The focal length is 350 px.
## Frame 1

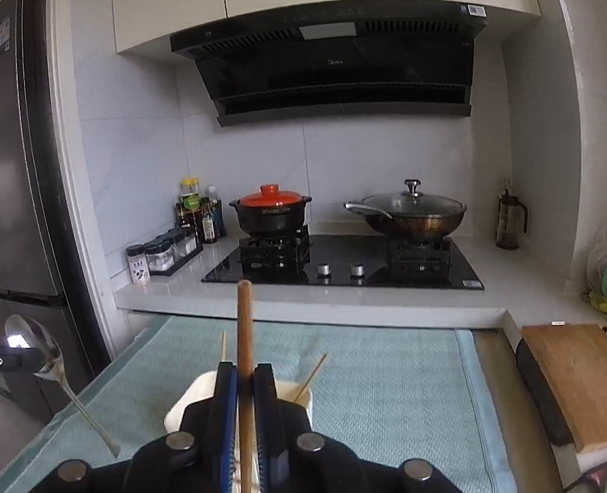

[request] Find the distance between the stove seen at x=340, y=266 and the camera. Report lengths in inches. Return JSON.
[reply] {"answer_in": 39.0}
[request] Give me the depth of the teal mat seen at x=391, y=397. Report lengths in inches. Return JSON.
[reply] {"answer_in": 22.0}
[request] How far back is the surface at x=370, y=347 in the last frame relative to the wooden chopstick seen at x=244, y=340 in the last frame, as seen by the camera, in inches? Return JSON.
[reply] {"answer_in": 22.9}
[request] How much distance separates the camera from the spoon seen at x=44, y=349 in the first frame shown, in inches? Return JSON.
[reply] {"answer_in": 8.1}
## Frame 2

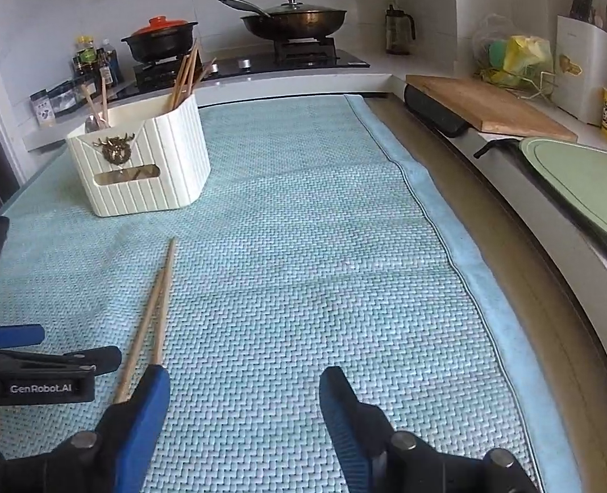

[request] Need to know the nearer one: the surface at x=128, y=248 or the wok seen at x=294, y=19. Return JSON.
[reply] {"answer": "surface at x=128, y=248"}
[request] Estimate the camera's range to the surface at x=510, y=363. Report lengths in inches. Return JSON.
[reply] {"answer_in": 9.2}
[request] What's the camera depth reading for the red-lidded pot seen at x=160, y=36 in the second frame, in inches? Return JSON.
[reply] {"answer_in": 33.9}
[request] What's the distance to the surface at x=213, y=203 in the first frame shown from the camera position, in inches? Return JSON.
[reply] {"answer_in": 51.4}
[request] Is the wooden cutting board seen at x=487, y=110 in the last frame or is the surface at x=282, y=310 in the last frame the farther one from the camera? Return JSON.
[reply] {"answer": "wooden cutting board seen at x=487, y=110 in the last frame"}
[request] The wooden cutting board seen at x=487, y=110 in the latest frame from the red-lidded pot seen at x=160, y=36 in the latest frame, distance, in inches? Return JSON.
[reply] {"answer_in": 35.9}
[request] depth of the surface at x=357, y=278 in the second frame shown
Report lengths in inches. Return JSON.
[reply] {"answer_in": 12.3}
